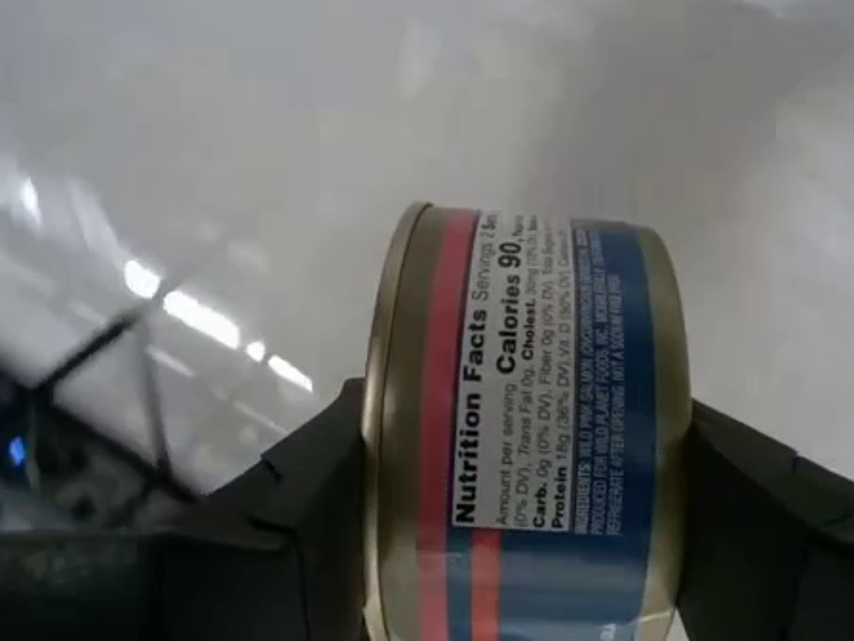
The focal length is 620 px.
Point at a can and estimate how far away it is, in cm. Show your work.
Location: (527, 415)
Edge pixels: (364, 422), (689, 422)
Span in the image = 689 - 364 = 325 px
Actual span ≈ 4.3 cm
Depth = focal length · actual span / span in the image = 620 · 4.3 / 325 = 8.2 cm
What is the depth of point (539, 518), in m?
0.078
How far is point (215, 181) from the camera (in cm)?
23.8
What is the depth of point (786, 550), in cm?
6.0
